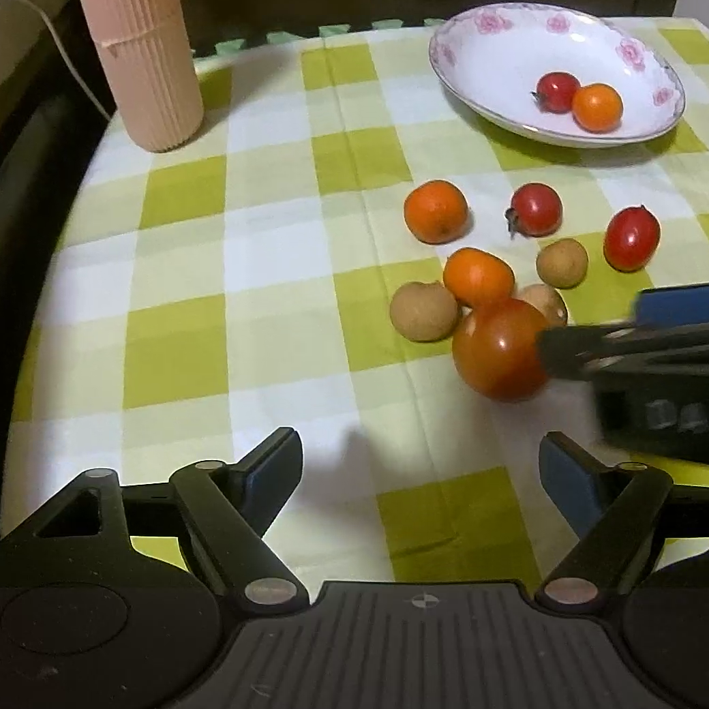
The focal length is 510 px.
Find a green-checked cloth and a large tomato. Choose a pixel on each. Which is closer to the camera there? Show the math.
Green-checked cloth: at (262, 245), depth ≈ 26.3 cm
Large tomato: at (501, 350), depth ≈ 19.6 cm
Comparison: 19.6 < 26.3
Answer: large tomato
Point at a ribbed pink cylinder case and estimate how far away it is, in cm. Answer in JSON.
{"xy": [133, 13], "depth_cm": 20.9}
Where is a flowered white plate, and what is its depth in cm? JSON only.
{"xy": [494, 47], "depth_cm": 35.4}
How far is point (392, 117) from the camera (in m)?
0.324
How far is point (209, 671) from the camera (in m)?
0.044
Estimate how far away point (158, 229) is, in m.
0.266
